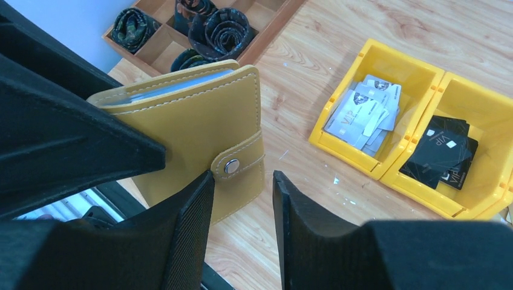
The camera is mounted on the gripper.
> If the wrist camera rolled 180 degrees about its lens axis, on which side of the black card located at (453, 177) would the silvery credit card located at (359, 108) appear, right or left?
right
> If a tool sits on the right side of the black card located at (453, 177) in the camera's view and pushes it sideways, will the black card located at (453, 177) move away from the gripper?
no
